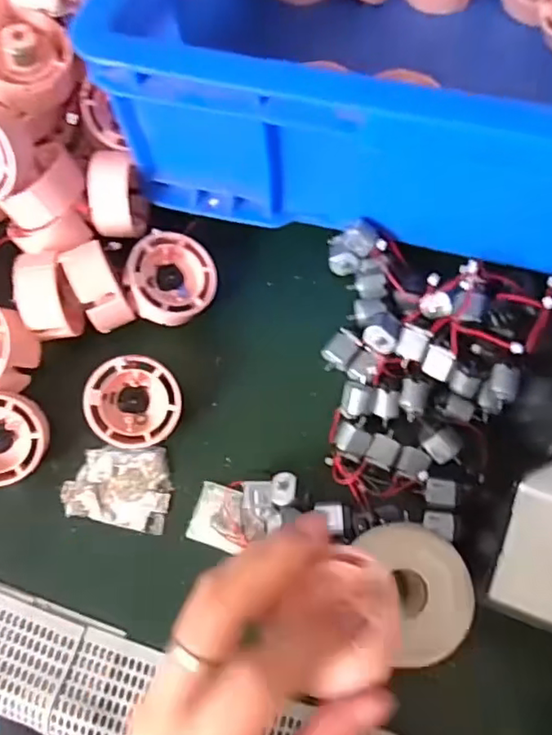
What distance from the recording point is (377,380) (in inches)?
14.21

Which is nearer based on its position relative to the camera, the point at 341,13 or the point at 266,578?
the point at 266,578

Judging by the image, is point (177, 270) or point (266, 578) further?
point (177, 270)

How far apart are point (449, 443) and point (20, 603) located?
0.268 m

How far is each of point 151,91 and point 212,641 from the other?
10.60 inches

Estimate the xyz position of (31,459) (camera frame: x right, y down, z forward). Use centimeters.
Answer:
(-15.0, 5.6, 36.1)

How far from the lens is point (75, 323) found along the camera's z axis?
1.262 feet

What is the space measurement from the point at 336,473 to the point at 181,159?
0.218m

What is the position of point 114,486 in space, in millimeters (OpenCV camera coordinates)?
(-101, 74, 368)

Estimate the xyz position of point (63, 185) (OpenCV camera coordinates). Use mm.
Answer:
(-135, -115, 384)

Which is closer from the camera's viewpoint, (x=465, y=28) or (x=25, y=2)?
(x=25, y=2)

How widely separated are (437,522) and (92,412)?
210 millimetres

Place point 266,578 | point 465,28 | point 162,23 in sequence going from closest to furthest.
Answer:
1. point 266,578
2. point 162,23
3. point 465,28

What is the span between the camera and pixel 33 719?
1.059ft

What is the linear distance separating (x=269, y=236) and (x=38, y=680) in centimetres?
30.4

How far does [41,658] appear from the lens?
0.332 metres

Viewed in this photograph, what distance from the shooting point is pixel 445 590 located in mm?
275

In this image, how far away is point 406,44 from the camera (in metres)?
0.500

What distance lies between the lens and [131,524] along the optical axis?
1.179 feet

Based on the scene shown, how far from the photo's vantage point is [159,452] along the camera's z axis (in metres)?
0.372

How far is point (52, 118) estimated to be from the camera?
39.5 cm

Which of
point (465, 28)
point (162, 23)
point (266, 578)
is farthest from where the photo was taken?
point (465, 28)

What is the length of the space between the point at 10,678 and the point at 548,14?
1.816ft
